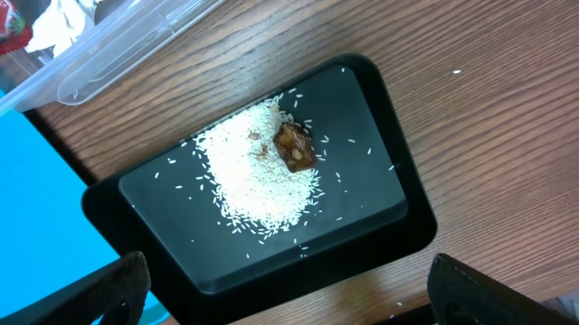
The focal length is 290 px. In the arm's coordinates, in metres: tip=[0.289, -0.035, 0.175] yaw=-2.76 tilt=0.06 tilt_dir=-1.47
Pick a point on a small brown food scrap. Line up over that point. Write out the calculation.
Small brown food scrap: at (292, 141)
Going straight down, the gripper lands at: (285, 132)
Offset right in the picture ≈ 0.006 m
Offset up in the picture ≈ -0.006 m
Picture right, in the arm's axes = (cos(yaw), sin(yaw)) = (cos(-2.76), sin(-2.76)) = (-0.928, -0.372)
Picture up, in the arm's axes = (-sin(yaw), cos(yaw)) = (0.372, -0.928)
Move = offset right × picture right + offset up × picture up = 0.006 × (-0.928, -0.372) + (-0.006) × (0.372, -0.928) = (-0.008, 0.003) m
New position = tip + move = (0.289, -0.035) + (-0.008, 0.003) = (0.281, -0.032) m
Length of the move = √((-0.008)² + 0.003²) = 0.009 m
Lined up to begin with (within 0.02 m)? 0.009 < 0.02, so yes
